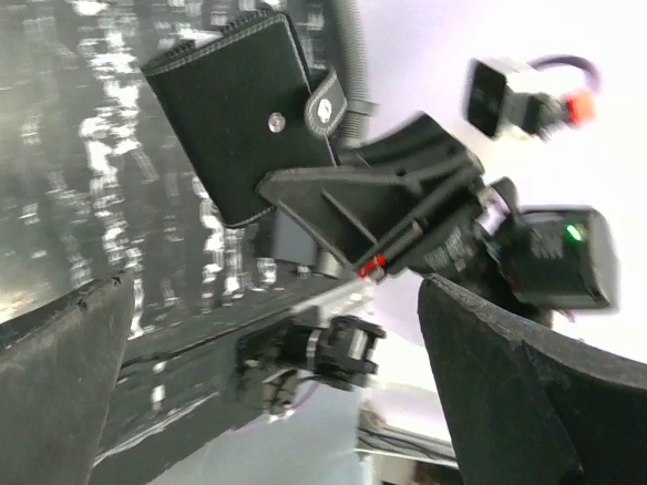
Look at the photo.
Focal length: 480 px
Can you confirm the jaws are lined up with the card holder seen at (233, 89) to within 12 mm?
No

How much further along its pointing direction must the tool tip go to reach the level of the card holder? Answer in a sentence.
The forward offset of the card holder from the gripper's fingertips along the gripper's axis is 120 mm.

